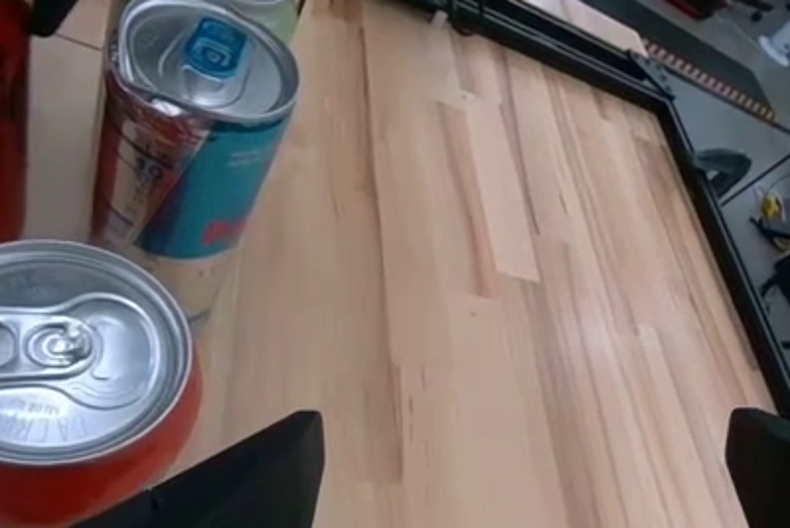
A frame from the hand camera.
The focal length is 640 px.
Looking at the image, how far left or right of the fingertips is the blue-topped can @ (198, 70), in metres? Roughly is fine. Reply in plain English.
I need to move sideways to line up with the blue-topped can @ (198, 70), and the move is 0.09 metres left.
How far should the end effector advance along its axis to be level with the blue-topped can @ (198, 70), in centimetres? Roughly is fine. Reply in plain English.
Depth-wise, along the approach, the blue-topped can @ (198, 70) lies in front of the fingers by 10 centimetres.
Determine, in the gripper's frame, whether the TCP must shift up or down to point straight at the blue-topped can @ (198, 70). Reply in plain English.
In the gripper's frame, pointing straight at the blue-topped can @ (198, 70) requires the gripper to move up.
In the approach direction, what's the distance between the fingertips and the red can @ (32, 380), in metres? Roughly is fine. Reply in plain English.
The forward distance from the fingertips along the gripper's axis to the red can @ (32, 380) is 0.02 metres.
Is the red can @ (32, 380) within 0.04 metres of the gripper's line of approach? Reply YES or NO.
NO.
